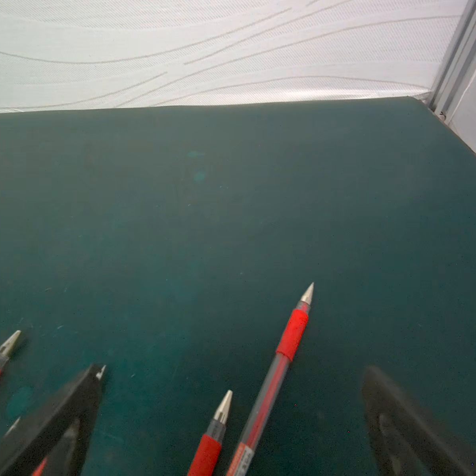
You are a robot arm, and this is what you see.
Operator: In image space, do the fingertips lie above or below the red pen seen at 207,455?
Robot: Above
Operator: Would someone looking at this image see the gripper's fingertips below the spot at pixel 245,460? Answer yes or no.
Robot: No
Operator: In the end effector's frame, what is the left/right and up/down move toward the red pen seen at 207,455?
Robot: 0.009 meters to the left, 0.064 meters down
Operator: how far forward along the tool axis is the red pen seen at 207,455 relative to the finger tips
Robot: 0.010 meters
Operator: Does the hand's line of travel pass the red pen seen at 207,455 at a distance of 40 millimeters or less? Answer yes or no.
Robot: No
